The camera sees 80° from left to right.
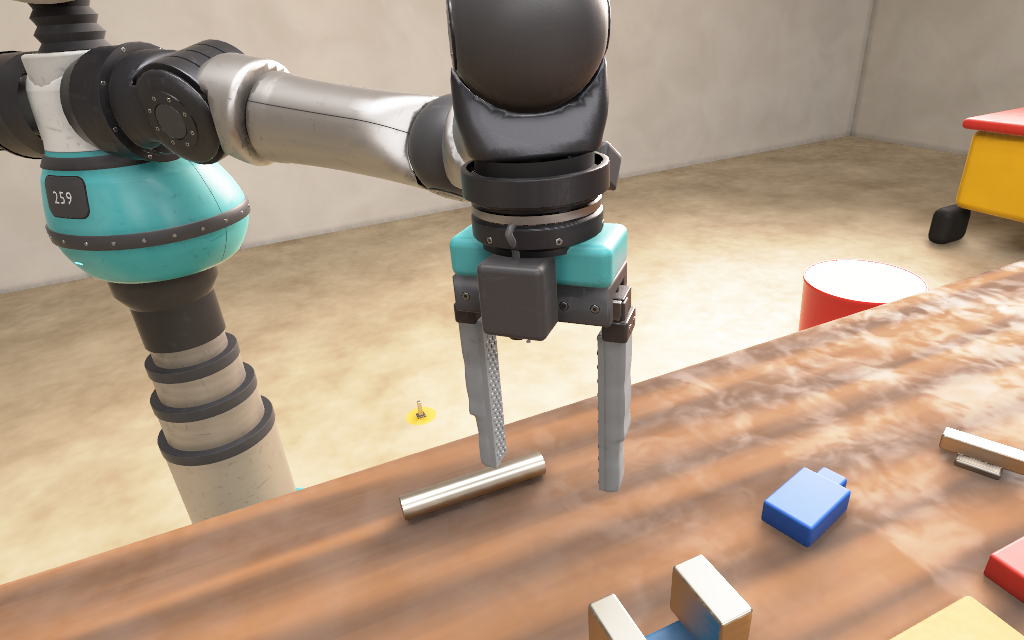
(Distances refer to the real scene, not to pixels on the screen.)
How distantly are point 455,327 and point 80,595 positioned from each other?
7.122ft

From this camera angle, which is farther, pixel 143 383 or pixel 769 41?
pixel 769 41

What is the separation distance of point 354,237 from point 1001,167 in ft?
10.84

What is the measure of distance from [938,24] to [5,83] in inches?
220.45

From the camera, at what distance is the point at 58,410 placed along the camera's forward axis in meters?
2.19

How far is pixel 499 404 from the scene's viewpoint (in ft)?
1.19

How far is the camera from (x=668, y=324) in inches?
96.87

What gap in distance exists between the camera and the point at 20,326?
287.7 cm

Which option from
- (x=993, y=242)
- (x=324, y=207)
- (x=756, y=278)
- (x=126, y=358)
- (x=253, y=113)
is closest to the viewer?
(x=253, y=113)

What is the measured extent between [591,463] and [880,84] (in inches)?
224.99

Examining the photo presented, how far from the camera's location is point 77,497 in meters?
1.77

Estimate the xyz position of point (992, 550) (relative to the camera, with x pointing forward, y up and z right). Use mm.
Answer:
(382, -145, 302)

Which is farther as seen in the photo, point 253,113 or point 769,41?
point 769,41

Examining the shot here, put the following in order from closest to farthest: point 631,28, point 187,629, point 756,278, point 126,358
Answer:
point 187,629 → point 126,358 → point 756,278 → point 631,28

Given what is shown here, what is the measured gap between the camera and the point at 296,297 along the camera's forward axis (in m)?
2.96

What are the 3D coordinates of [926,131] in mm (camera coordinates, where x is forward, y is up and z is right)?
(4701, 1455, 3200)

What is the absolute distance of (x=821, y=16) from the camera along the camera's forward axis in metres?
4.70

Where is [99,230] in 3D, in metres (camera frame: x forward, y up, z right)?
(0.673, 0.099, -0.456)

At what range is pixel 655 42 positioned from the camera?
13.864ft

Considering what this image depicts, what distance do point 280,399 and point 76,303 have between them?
1.71 m

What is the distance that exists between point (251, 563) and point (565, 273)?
305 mm

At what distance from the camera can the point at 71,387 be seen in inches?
91.89

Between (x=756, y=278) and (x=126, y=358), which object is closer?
(x=126, y=358)
